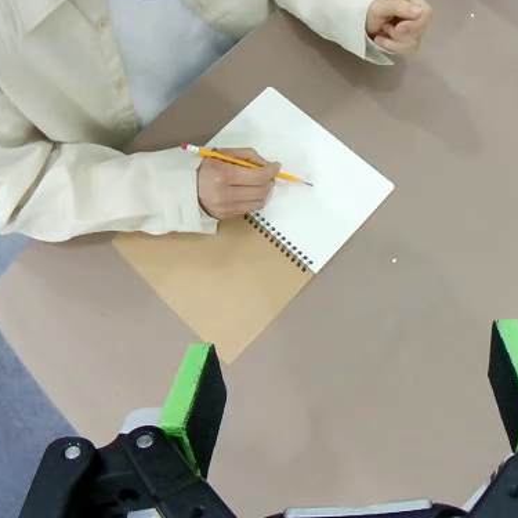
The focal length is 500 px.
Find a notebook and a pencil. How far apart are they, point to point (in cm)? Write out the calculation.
Notebook: pixel (270, 216), depth ~ 57.6 cm
Pencil: pixel (245, 163), depth ~ 52.9 cm
Difference in the image plane ~ 6.2 cm
Depth difference = 57.6 - 52.9 = 4.7 cm
Distance = sqrt(difference in the image plane**2 + depth difference**2) = sqrt(6.2**2 + 4.7**2) = 7.8 cm
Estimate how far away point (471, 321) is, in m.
0.530
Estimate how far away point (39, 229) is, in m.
0.538
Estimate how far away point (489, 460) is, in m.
0.477
